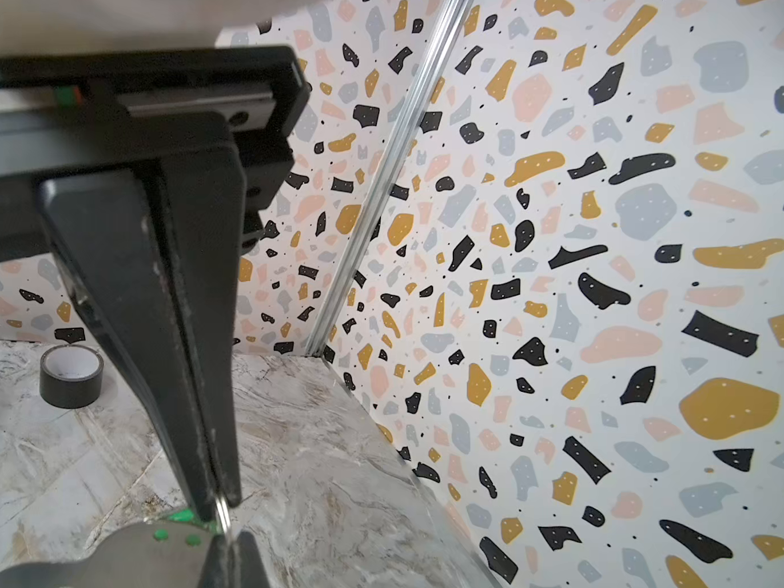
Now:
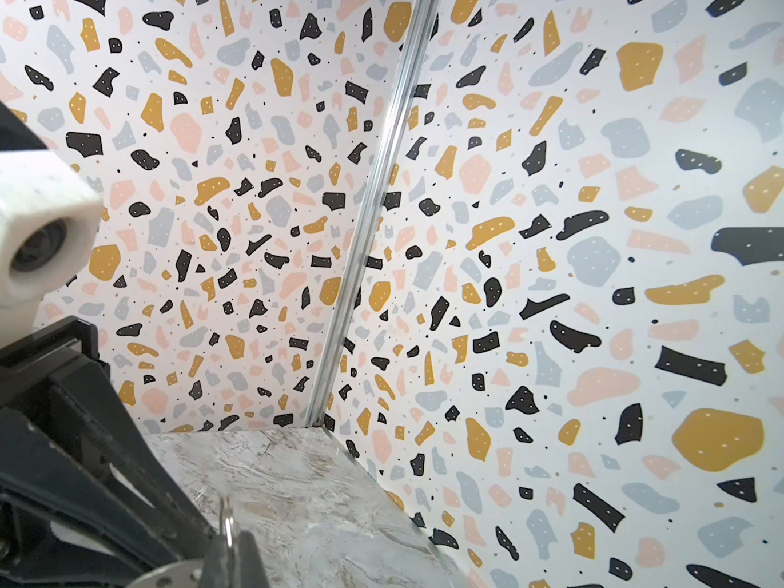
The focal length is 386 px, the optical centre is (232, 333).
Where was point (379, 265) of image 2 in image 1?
[404, 195]
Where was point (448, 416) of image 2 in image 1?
[451, 360]
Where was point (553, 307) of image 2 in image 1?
[587, 258]
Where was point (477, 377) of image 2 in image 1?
[489, 323]
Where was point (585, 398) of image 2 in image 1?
[599, 355]
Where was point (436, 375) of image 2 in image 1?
[447, 318]
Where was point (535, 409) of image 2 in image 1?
[543, 362]
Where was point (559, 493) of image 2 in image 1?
[550, 443]
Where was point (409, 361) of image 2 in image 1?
[421, 300]
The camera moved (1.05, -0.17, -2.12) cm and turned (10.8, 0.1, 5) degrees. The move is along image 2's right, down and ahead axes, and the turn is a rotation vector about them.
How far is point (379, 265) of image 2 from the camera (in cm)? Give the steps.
Same point in image 1: (404, 195)
Lens distortion: small, but non-square pixels can throw off triangulation
Depth: about 84.1 cm
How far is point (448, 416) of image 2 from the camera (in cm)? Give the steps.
Same point in image 1: (451, 360)
Lens distortion: small
Corrected for the turn = (451, 360) rotated by (-10.8, -0.1, -5) degrees = (461, 415)
Parallax in x = 461 - 448 = 13 px
Pixels from centre = 461 - 232 = 229 px
Depth = (focal length * move right - pixels from centre * move ahead) / parallax = (386 * 1.05 - 229 * (-2.12)) / 13 = (405.3 - (-485.48)) / 13 = 890.78 / 13 = 68.5 cm
